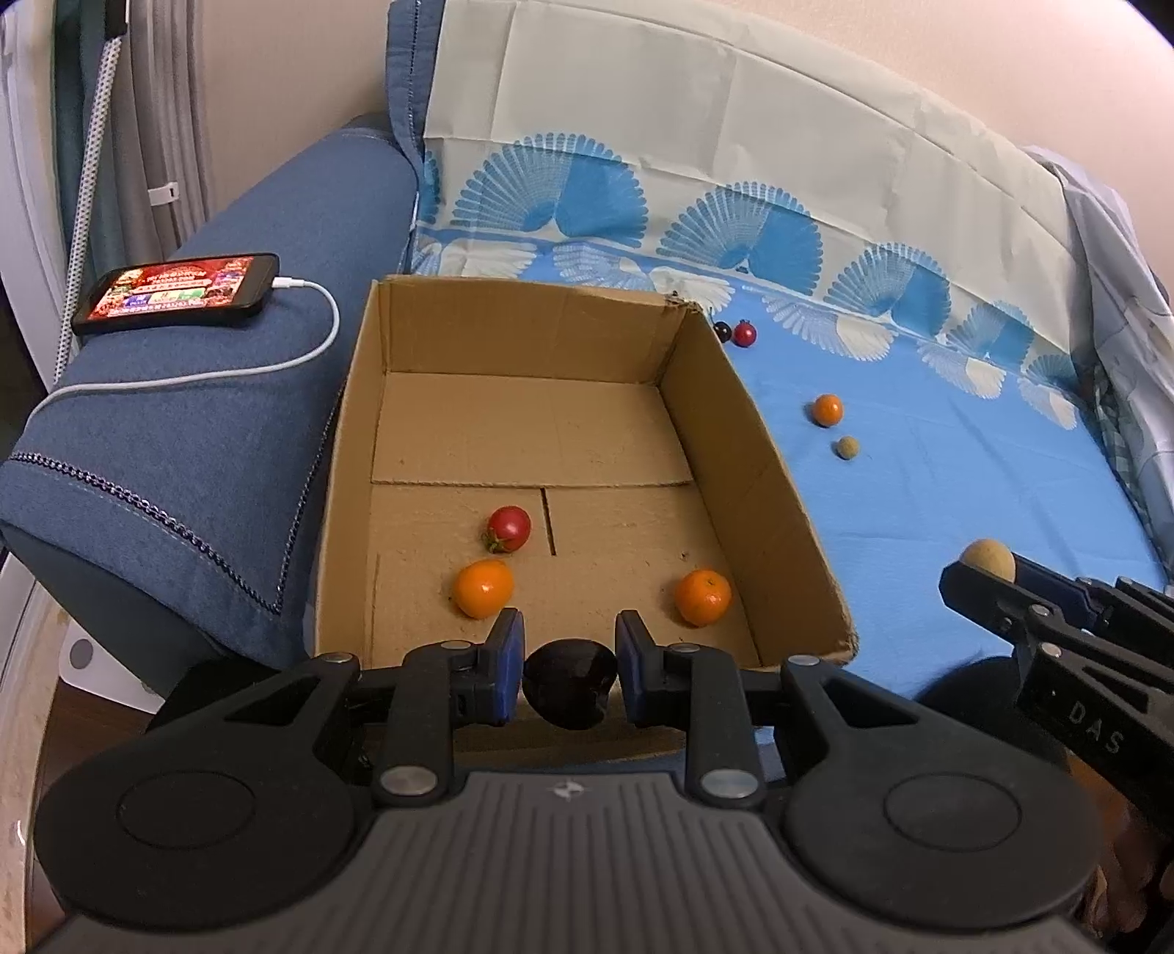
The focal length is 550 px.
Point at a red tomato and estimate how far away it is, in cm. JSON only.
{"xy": [507, 528], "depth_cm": 37.7}
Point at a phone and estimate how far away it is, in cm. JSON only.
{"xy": [226, 289], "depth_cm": 29.8}
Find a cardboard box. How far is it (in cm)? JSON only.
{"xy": [605, 412], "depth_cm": 50.1}
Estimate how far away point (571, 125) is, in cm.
62.1
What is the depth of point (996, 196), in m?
0.653
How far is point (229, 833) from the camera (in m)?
0.043
